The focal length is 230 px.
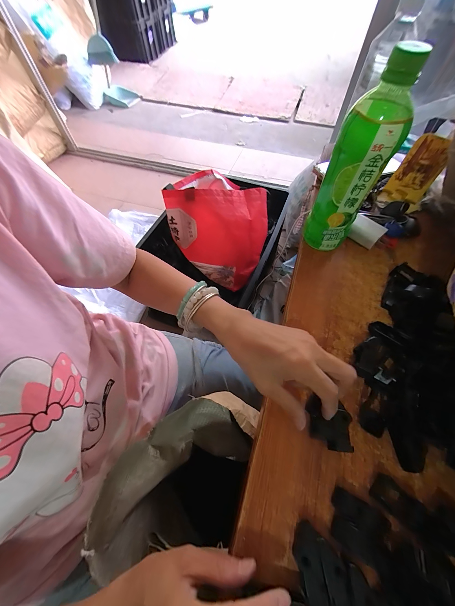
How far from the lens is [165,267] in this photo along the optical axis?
1.017 ft

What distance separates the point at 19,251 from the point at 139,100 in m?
2.754

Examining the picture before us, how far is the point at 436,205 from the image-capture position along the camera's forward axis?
375 mm

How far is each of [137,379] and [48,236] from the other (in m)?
0.216

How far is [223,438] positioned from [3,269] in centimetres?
38.5

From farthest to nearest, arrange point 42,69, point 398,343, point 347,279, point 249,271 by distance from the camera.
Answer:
point 42,69 > point 249,271 > point 347,279 > point 398,343

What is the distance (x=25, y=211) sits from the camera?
0.566ft

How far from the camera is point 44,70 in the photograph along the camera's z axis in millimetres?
1515

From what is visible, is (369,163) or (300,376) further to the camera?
(369,163)

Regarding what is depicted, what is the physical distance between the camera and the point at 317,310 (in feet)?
1.017

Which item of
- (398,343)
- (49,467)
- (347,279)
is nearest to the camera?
(49,467)

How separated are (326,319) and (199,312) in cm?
17.1

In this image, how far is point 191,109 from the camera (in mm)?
2017

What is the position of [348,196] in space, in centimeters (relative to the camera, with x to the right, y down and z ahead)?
(14.7, -12.9, 27.6)

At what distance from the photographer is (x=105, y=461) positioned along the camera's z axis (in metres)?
0.272

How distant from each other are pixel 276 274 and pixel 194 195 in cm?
62.4

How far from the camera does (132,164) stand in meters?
1.571

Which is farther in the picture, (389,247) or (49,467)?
(389,247)

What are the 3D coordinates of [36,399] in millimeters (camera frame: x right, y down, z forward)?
(-136, 69, 163)

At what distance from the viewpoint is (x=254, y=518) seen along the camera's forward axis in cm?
20.4

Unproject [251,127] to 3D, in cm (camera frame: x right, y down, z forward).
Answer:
(20.4, -148.2, 192.8)

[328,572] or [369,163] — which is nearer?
[328,572]

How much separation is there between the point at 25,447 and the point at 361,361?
1.040ft
